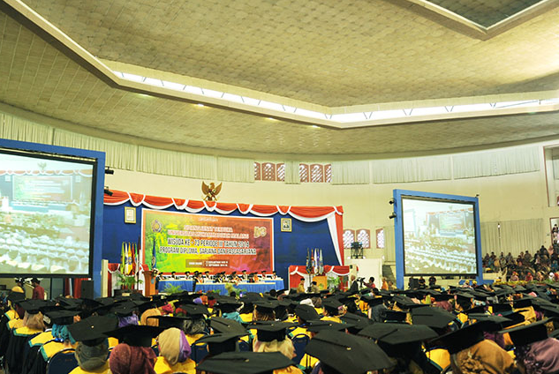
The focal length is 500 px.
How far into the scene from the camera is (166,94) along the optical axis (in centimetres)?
1636

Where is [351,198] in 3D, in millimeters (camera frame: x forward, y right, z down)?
(25425, 3607, 617)

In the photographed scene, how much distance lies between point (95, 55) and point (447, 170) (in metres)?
17.1

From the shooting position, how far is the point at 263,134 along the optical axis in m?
21.4

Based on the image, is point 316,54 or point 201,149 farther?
point 201,149

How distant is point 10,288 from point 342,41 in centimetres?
1226

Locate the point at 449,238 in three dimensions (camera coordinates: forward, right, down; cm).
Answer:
(1766, 595, 182)

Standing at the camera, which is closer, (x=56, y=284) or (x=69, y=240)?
(x=69, y=240)

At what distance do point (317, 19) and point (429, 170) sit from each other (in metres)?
13.6

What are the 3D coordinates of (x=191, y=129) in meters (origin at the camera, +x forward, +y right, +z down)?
(20.46, -3.64, -2.37)

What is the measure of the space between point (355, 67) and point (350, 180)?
31.4ft

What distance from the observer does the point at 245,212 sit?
64.9ft

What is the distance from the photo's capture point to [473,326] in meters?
2.48

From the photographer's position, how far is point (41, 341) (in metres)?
4.73

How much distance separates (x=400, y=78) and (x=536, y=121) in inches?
275

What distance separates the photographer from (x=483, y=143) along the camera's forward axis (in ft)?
79.2

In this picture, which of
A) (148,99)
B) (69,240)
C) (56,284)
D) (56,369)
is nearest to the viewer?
(56,369)

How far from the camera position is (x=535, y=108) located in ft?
62.3

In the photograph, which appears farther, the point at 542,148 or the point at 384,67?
the point at 542,148

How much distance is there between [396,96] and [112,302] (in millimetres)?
15638

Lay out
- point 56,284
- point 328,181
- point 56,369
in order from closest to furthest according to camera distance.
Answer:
point 56,369, point 56,284, point 328,181

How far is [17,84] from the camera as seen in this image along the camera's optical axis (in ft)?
50.0

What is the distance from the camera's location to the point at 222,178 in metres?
23.7
